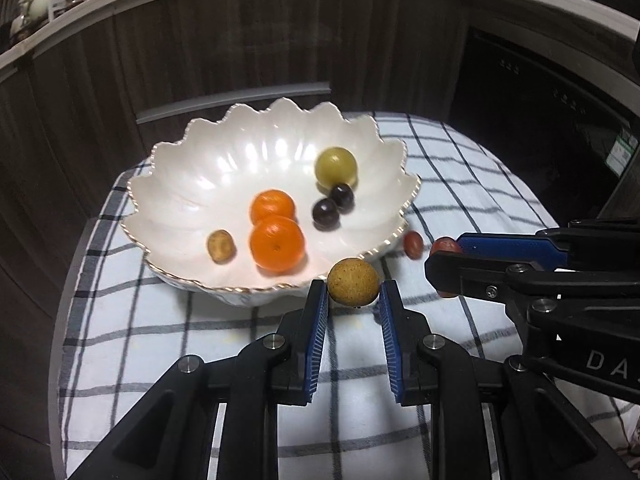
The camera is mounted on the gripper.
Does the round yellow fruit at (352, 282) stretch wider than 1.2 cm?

Yep

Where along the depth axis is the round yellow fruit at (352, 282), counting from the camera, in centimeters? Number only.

11.9

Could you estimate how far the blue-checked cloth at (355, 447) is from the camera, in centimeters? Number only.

14.4

